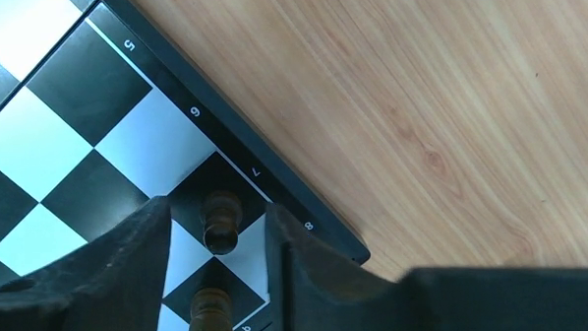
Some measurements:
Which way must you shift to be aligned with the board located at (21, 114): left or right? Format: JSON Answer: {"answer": "left"}
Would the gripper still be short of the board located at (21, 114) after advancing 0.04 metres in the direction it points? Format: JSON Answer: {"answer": false}
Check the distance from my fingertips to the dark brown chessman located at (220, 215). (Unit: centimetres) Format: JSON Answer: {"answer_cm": 0.9}
